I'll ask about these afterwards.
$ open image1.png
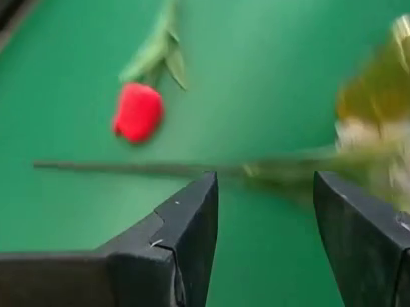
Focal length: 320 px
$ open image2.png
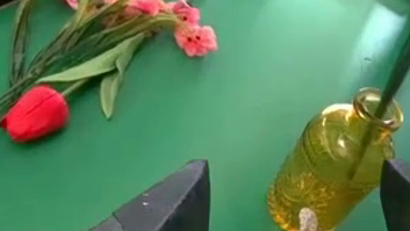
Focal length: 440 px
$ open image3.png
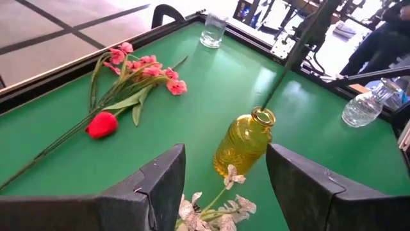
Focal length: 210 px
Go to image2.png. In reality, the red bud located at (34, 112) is 46 mm wide.
